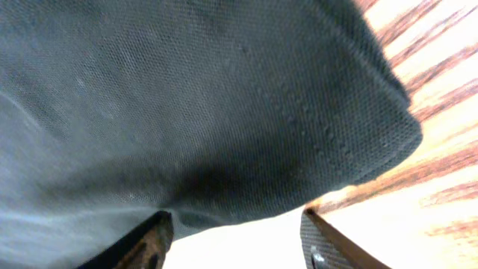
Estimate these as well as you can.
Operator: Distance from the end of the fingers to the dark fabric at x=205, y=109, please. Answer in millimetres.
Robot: 49
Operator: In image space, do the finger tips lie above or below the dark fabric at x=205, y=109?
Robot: below
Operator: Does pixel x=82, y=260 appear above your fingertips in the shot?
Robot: no
